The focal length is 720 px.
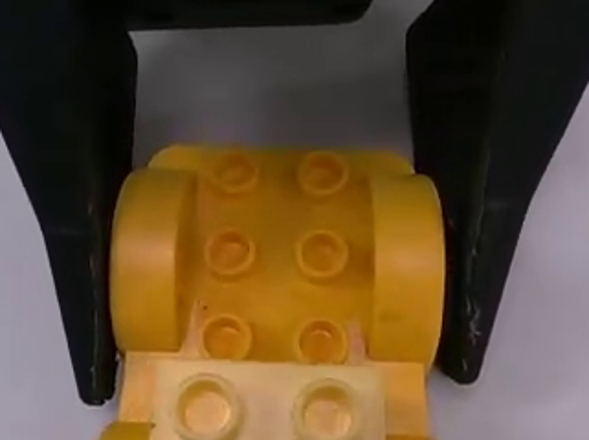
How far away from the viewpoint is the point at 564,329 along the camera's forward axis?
0.472 feet

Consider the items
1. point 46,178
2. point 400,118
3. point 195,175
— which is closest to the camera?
point 46,178

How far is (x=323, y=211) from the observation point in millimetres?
128

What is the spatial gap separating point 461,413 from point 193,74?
0.097 metres

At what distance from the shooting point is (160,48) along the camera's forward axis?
0.576 feet

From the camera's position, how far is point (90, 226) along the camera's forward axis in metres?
0.113

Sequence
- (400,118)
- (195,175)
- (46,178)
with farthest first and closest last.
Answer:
1. (400,118)
2. (195,175)
3. (46,178)

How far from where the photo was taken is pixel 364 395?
0.348ft

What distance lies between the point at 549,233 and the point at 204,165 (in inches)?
2.88

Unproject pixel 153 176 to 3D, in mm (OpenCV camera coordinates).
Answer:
(-25, -7, 124)

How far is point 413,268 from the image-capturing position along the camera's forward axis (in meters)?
0.117

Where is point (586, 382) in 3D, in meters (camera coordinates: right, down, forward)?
(0.055, 0.031, 0.139)

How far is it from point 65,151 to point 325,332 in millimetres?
52

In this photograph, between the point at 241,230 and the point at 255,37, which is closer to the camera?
the point at 241,230

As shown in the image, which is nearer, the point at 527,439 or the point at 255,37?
the point at 527,439

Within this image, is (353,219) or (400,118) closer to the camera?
(353,219)

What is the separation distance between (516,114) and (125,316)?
6.9 centimetres

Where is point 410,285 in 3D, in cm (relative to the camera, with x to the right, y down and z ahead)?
(1.8, 1.1, 11.7)

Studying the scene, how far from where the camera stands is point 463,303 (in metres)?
0.126

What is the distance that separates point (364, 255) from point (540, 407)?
47mm

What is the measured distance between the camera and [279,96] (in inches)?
6.67

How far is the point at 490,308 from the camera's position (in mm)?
125
